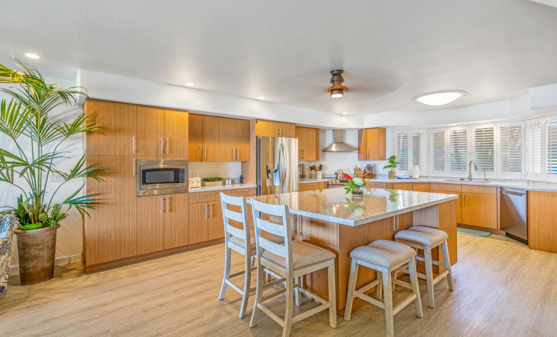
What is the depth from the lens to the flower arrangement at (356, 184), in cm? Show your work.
Opposite edges: (357, 167), (357, 196)
Actual size across the view ≈ 32.6 cm
Size in the image = 196 − 167 = 29 px
Focal length ≈ 260 px
Distance = focal length × actual size / size in the image = 260 × 32.6 / 29 = 292.3 cm
